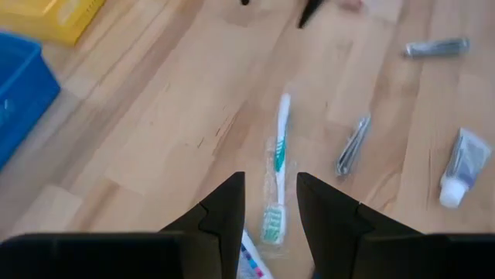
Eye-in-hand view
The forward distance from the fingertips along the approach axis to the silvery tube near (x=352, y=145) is 5.9 inches.
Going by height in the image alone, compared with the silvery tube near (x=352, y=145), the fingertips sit lower.
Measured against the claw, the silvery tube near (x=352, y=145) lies right.
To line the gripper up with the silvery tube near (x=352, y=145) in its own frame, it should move 3.8 inches to the right and 1.5 inches down.
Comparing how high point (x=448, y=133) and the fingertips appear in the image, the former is higher.
